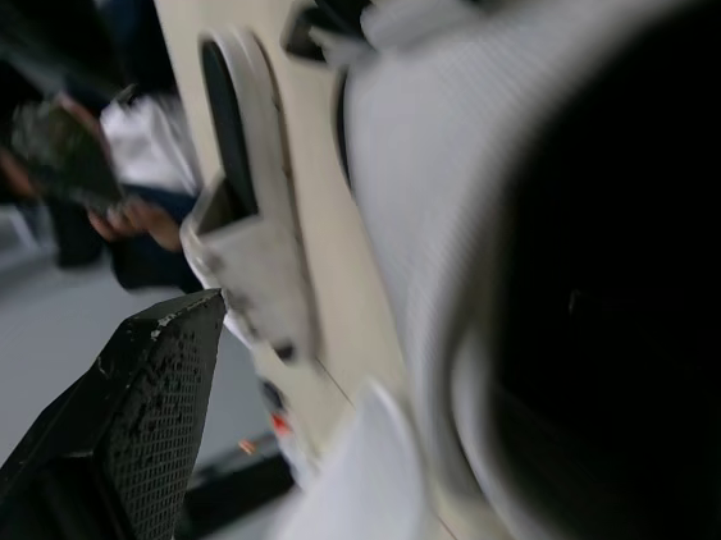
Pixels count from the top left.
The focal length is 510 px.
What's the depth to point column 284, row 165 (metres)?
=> 0.346 m
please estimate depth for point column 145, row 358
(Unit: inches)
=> 2.6 in
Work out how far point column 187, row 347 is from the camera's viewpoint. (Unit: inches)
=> 3.2 in
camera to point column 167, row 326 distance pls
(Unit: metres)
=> 0.073 m
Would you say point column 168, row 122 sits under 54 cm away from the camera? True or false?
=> false
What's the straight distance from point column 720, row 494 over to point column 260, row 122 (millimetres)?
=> 312 mm
